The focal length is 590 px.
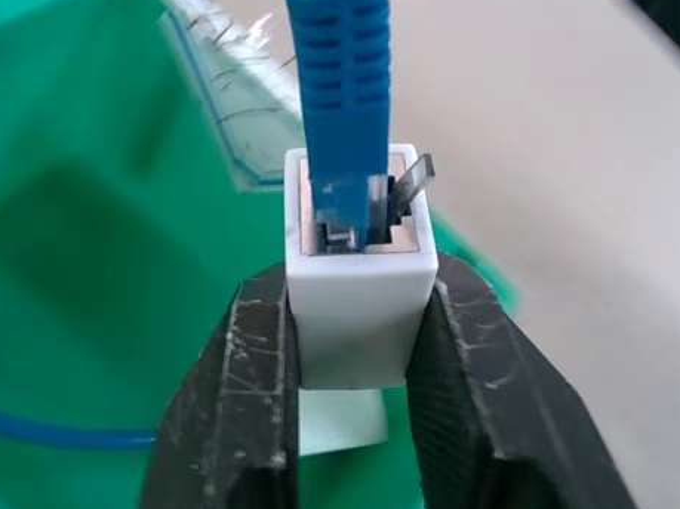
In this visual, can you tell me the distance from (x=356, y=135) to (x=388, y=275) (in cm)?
1.8

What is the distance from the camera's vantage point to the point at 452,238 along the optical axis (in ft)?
0.508

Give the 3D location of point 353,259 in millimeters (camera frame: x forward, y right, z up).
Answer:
(74, 2, -1)

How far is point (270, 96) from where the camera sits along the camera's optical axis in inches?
6.06

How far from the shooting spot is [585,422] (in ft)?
0.207

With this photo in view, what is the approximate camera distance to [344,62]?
64 mm

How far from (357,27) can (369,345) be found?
0.140 feet

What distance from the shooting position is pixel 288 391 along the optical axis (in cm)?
6.5

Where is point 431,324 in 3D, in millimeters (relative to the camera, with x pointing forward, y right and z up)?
(76, 12, -9)

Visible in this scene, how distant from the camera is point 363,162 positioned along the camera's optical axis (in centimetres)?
6.8

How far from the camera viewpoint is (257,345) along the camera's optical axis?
70 mm

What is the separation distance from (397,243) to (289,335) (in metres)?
0.018

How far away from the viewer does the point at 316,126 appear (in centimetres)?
6.7

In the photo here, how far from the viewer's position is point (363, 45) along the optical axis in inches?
2.48

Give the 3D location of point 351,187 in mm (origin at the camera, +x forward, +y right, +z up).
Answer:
(69, 1, 8)

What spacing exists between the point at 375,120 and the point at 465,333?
0.089 ft
